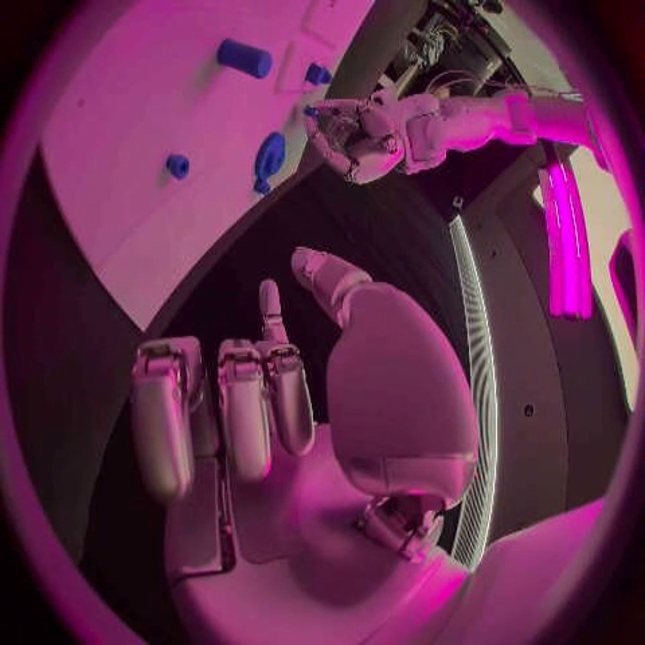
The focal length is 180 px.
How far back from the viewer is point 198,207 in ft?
0.519

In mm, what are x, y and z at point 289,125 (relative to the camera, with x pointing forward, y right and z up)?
(219, -45, 246)

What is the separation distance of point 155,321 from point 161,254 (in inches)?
3.80

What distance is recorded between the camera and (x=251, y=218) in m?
0.332

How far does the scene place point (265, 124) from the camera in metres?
0.170

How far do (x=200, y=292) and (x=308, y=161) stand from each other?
0.380 meters

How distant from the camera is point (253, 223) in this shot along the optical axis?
0.353m

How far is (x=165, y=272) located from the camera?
161 mm

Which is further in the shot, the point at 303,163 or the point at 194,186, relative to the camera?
the point at 303,163

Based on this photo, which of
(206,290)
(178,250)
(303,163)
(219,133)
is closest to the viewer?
(219,133)

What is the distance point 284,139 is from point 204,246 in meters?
0.173

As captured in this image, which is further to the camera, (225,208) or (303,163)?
(303,163)

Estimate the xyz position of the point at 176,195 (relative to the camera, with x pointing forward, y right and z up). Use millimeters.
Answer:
(118, -126, 90)

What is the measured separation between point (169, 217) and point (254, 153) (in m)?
0.133

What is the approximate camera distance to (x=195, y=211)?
15.7 cm

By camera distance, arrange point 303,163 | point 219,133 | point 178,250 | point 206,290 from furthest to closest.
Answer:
point 303,163, point 206,290, point 178,250, point 219,133

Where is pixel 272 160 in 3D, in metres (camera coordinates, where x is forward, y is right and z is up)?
(0.220, -0.067, 0.188)

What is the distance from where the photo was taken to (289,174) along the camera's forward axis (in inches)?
13.86

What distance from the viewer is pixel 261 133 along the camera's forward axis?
0.579 feet

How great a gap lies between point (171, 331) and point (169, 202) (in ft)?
0.600

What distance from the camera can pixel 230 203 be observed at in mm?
217

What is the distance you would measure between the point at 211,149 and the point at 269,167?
117 mm
